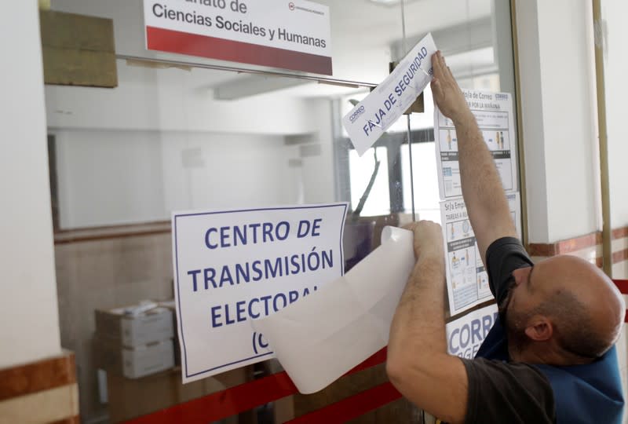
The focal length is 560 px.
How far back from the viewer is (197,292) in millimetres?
1385

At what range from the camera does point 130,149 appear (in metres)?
1.30

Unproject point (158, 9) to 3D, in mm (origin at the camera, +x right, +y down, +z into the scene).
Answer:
(-358, -466, 1297)

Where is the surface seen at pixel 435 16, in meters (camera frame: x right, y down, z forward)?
(0.44, -0.71, 2.04)

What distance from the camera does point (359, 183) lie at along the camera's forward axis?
1.79 meters

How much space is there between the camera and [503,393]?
1.14 m

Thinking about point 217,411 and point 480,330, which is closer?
point 217,411

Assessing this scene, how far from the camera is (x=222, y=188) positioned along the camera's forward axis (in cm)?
146

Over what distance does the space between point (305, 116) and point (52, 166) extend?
734mm

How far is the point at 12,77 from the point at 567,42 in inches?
94.1

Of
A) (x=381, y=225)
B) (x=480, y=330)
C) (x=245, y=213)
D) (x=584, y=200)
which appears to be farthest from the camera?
(x=584, y=200)

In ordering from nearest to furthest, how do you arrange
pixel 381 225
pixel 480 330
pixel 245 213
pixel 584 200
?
1. pixel 245 213
2. pixel 381 225
3. pixel 480 330
4. pixel 584 200

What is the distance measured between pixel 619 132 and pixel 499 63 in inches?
42.9

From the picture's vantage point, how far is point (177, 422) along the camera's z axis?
1355mm

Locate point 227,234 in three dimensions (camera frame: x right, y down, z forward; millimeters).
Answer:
(-221, 57, 1441)

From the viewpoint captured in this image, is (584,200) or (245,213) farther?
(584,200)

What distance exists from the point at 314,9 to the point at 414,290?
2.78 feet

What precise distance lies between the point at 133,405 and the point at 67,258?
37 centimetres

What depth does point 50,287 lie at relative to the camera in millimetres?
1128

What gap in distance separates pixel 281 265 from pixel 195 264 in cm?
26

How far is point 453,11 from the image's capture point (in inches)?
84.5

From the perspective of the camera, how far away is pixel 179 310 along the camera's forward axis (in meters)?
1.36

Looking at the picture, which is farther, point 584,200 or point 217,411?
point 584,200
